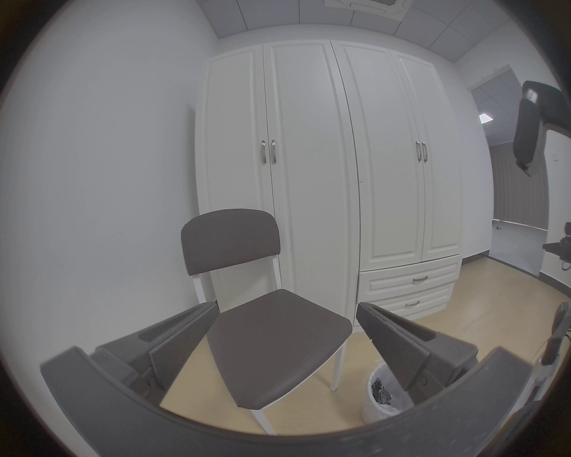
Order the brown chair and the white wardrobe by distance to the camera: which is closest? The brown chair sits closer.
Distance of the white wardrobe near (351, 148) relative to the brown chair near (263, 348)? Just about 832 millimetres.
